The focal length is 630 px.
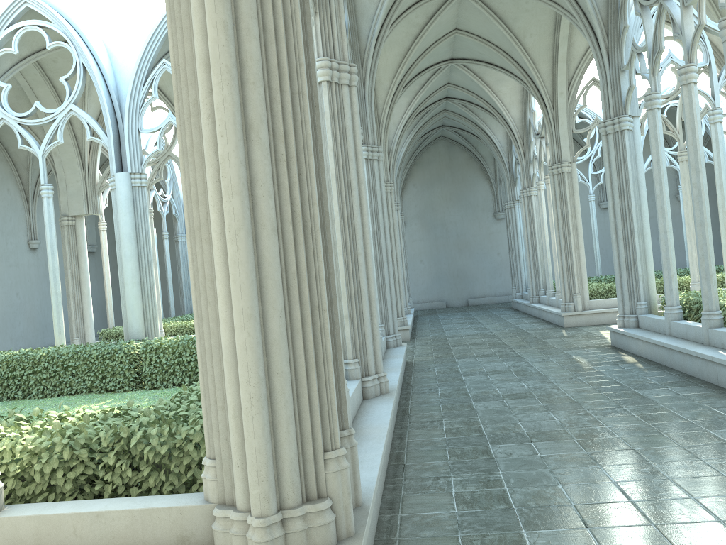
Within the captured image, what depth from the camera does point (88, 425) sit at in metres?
3.92

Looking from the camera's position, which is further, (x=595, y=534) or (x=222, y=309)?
(x=595, y=534)

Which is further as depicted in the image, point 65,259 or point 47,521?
point 65,259

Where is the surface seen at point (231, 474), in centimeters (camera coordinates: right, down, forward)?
(-66, 101, 316)

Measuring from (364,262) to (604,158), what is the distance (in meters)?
6.41

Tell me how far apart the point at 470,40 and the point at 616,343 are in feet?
30.1

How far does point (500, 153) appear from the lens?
23.8 meters

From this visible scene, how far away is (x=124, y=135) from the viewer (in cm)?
1217

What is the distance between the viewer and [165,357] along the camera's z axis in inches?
431

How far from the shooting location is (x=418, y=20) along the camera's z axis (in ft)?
47.8

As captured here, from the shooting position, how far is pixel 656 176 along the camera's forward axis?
9597 mm

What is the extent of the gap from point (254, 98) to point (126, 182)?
9.66 meters

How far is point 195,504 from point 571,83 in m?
14.8

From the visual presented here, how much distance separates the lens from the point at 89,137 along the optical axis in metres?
12.1

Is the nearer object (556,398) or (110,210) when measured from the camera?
(556,398)

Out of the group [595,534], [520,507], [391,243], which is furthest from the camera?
[391,243]

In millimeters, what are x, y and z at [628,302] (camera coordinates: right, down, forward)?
(4700, 533, 11130)

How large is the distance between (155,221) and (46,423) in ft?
88.5

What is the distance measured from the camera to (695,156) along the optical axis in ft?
27.2

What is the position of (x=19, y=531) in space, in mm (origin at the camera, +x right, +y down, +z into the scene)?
(-1801, 1355, 3297)

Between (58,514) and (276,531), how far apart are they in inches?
48.3

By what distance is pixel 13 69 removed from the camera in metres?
13.2

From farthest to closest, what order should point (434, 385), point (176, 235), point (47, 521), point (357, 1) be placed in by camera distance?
1. point (176, 235)
2. point (357, 1)
3. point (434, 385)
4. point (47, 521)
